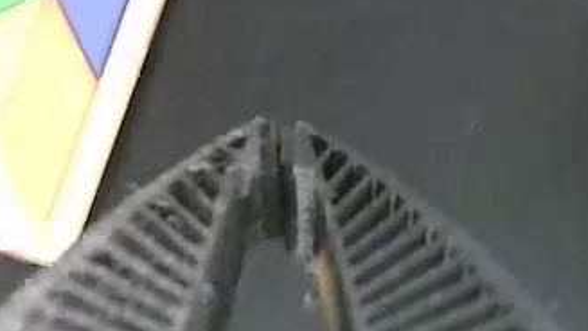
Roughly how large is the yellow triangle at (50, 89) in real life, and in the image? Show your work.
Physical span ≈ 6.0 cm
Opposite edges: (15, 198), (70, 29)
Apparent span = sqrt((70 - 15)^2 + (198 - 29)^2) = 178 px
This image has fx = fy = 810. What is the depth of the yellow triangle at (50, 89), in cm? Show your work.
Depth = focal length * physical span / apparent span = 810 * 6.0 / 178 = 27.3 cm
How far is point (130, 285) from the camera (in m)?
0.094
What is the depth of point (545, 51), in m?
0.305
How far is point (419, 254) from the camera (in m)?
0.102
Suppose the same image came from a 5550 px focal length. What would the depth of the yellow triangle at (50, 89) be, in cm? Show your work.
Depth = focal length * physical span / apparent span = 5550 * 6.0 / 178 = 187.1 cm
